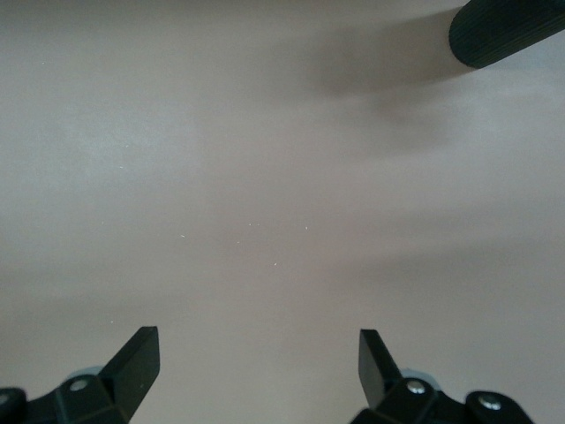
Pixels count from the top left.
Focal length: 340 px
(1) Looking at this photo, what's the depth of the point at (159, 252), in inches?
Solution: Roughly 21.9 inches from the viewpoint.
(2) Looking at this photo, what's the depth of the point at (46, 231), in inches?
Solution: Roughly 21.7 inches from the viewpoint.
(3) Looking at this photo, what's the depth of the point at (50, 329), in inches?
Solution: Roughly 22.6 inches from the viewpoint.
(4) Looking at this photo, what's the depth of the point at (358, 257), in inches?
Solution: Roughly 22.2 inches from the viewpoint.
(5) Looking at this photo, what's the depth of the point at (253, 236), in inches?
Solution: Roughly 21.9 inches from the viewpoint.
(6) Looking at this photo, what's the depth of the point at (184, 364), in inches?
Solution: Roughly 23.1 inches from the viewpoint.
